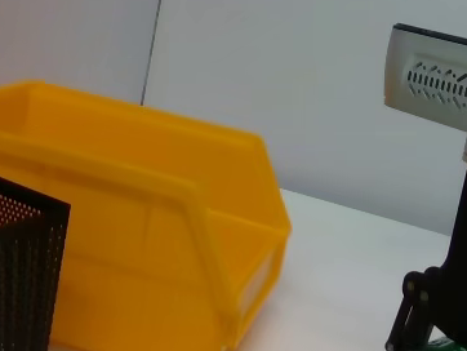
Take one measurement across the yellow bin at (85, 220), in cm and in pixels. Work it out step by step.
Physical size: about 17.4 cm
Opposite edges: (52, 345), (113, 100)
Apparent size = sqrt((113 - 52)^2 + (345 - 100)^2) = 252 px
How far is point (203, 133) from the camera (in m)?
0.552
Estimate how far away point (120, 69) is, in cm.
83.7
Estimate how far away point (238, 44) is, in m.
0.876
